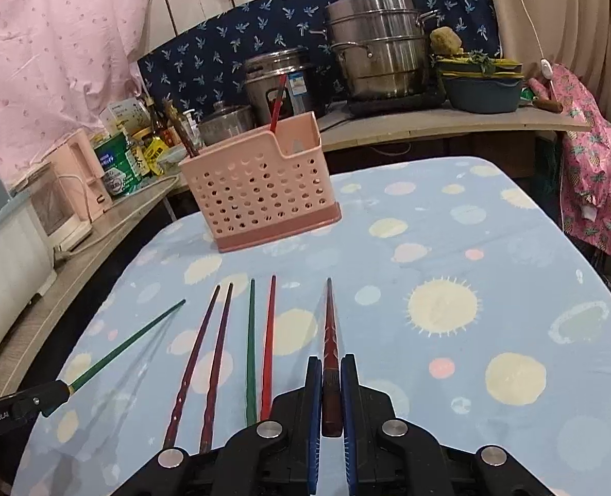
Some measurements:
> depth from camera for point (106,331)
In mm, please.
388 mm
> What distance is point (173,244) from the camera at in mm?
551 mm
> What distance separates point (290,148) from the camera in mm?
440 mm
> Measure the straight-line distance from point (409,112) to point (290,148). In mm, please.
534 mm
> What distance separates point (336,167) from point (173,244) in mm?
423 mm
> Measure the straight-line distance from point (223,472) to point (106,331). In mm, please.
438 mm
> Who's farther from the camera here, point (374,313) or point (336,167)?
Point (336,167)
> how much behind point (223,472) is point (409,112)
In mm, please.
752 mm
